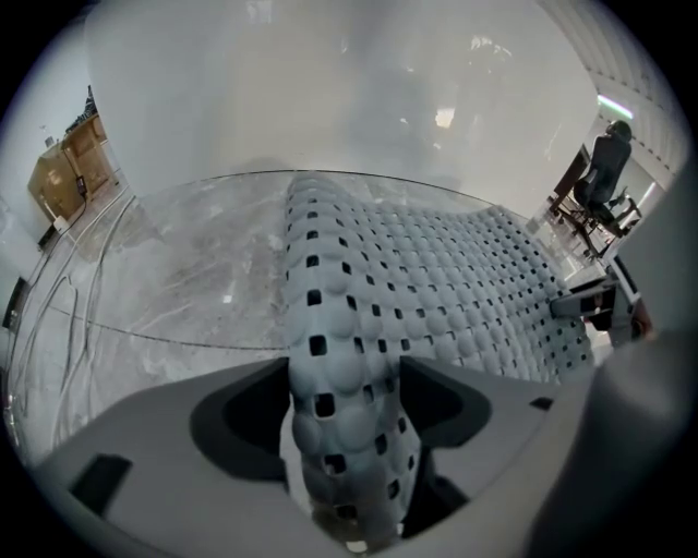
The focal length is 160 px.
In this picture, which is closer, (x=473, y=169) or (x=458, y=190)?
(x=473, y=169)

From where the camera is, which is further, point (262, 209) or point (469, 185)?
point (469, 185)

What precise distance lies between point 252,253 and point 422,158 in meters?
0.38

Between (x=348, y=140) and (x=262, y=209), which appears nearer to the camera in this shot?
(x=262, y=209)

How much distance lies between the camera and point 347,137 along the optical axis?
10.23 inches

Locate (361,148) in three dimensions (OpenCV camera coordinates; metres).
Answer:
(0.029, -0.262, 0.280)

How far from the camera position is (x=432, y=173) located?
1.066 feet

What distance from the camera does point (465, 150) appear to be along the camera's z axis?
0.885 ft

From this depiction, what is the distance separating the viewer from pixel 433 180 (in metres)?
0.34

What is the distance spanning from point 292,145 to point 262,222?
0.19m

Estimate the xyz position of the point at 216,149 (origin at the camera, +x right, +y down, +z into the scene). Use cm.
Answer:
(-26.6, -26.3, 22.9)

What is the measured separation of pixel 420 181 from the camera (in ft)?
1.12

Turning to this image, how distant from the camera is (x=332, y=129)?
243 mm

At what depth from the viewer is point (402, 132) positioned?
0.822ft

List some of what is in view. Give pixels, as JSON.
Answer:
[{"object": "mat", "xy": [338, 328]}, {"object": "office chair", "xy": [605, 176]}]

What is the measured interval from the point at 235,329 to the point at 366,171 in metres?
0.37

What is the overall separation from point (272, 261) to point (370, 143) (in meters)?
0.30

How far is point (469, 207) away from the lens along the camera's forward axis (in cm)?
32.4
